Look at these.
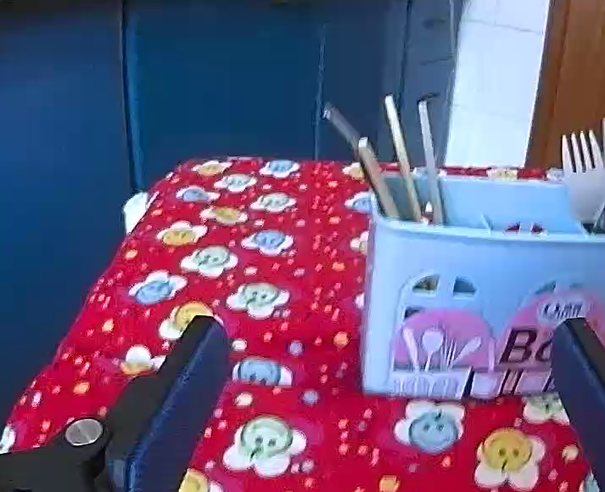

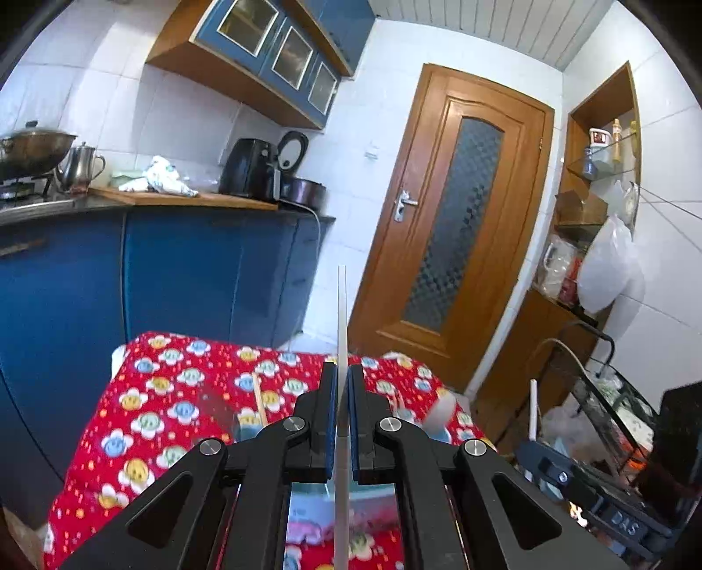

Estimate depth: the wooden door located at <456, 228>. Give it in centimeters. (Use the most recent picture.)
Around 137.7 centimetres.
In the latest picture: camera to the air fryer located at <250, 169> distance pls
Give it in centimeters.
Roughly 102.8 centimetres.
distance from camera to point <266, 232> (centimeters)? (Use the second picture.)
About 99.9 centimetres from the camera.
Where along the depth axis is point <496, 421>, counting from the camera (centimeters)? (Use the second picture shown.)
About 109.7 centimetres.
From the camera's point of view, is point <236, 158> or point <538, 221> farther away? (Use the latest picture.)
Point <538, 221>, by depth.
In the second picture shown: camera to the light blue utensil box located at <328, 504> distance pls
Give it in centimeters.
About 14.7 centimetres from the camera.
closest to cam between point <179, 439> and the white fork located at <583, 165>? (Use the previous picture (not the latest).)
Point <179, 439> is nearer.
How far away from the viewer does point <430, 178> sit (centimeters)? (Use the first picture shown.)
Approximately 28.3 centimetres.
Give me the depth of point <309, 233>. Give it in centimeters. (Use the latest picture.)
I'd say 137.7 centimetres.
